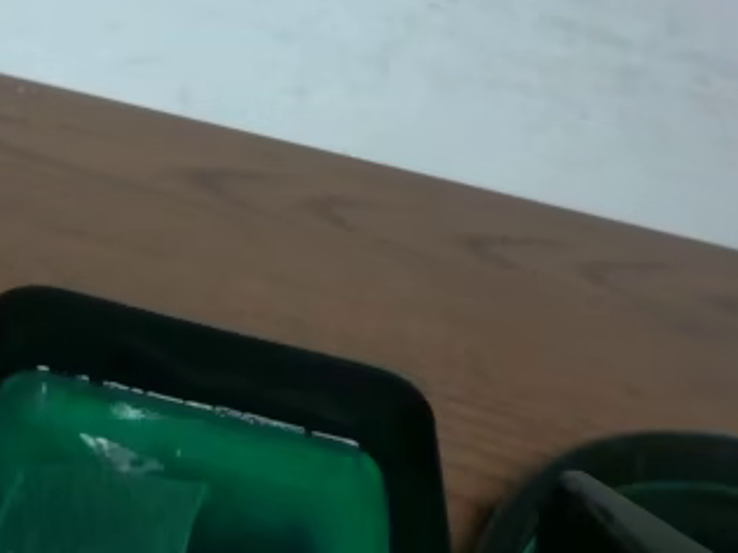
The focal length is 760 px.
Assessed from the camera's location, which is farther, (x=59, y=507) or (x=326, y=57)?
(x=326, y=57)

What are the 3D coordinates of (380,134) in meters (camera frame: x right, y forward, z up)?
(0.007, 0.613, 0.114)

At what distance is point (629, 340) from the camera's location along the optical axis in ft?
1.67

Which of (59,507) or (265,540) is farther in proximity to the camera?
(265,540)

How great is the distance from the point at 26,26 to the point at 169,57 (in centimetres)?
11.3

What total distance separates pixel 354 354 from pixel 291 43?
276mm

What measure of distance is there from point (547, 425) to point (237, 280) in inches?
7.11

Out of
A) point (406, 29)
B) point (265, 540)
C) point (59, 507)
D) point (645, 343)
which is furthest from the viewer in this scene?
point (406, 29)

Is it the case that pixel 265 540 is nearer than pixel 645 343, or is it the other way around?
pixel 265 540

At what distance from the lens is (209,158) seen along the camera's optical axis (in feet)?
1.79

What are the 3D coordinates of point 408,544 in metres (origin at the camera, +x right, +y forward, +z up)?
(0.014, 0.297, -0.101)

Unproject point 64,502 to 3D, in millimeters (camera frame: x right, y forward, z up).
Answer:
(-99, 239, -74)

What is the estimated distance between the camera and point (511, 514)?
1.072 feet

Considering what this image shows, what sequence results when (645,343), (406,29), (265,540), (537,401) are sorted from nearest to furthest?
1. (265,540)
2. (537,401)
3. (645,343)
4. (406,29)

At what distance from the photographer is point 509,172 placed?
638 mm

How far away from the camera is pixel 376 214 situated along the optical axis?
1.800ft

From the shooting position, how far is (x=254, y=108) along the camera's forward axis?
0.59 meters

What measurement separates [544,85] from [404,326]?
0.26 m

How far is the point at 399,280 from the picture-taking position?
48.4 cm

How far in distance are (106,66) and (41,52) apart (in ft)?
0.17

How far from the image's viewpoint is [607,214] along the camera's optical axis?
665mm

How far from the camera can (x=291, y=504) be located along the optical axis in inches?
12.16

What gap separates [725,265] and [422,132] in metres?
0.26
